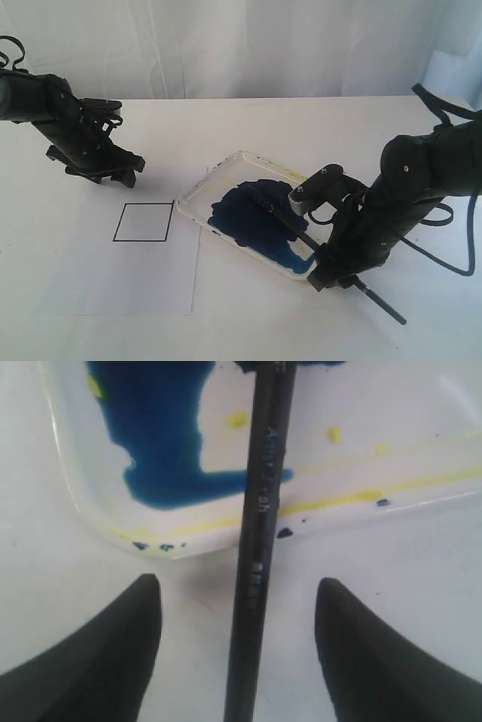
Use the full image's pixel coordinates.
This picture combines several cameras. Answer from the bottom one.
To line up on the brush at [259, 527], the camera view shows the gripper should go up.
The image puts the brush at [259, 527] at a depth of 10.2 cm.
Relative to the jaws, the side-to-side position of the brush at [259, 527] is 0.6 cm to the right.
